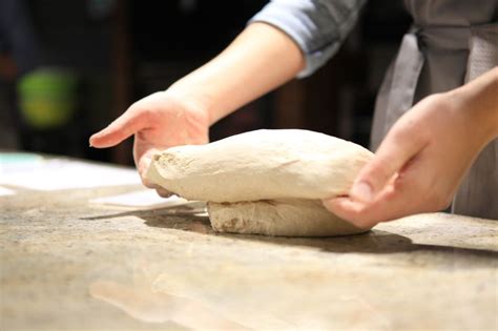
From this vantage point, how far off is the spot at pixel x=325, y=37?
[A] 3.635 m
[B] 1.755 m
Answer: B
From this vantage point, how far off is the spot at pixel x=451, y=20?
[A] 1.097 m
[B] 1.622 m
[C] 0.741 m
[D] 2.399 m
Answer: B
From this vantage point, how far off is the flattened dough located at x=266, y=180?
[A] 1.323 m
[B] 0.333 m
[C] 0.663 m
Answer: A
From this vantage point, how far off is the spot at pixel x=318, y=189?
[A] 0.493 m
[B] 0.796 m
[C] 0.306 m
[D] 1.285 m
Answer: D
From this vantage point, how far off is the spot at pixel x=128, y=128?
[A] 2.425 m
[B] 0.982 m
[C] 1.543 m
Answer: C
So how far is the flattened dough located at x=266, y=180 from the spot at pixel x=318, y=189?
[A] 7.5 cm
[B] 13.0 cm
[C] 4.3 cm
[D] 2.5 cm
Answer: A
